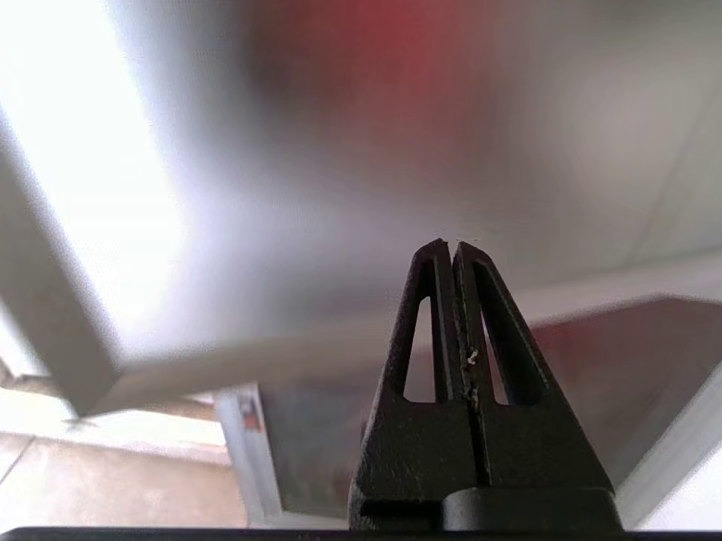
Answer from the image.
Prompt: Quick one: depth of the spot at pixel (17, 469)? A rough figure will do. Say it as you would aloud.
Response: one hundred twenty-five centimetres

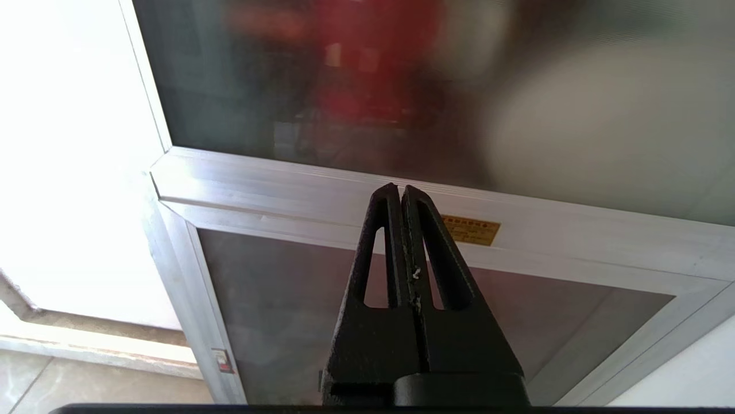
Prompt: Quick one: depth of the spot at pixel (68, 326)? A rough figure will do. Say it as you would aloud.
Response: one hundred five centimetres

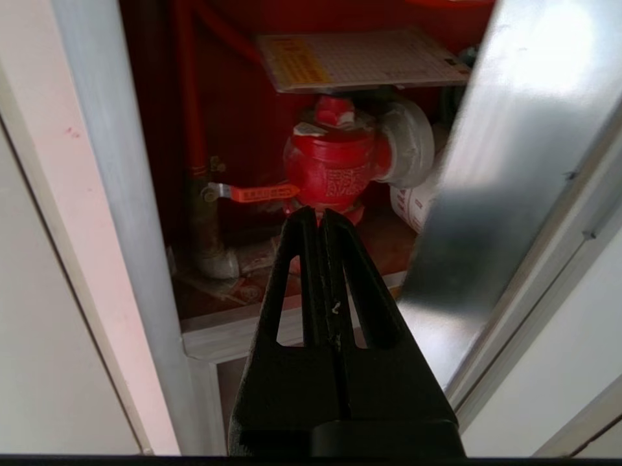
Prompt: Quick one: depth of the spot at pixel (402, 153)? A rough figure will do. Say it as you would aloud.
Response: fifty centimetres

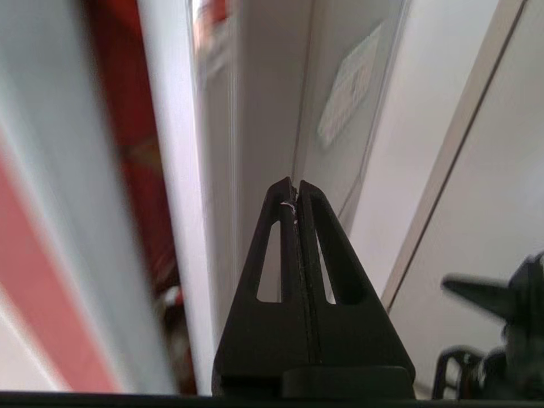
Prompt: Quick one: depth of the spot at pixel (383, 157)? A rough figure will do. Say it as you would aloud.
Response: eighty-five centimetres

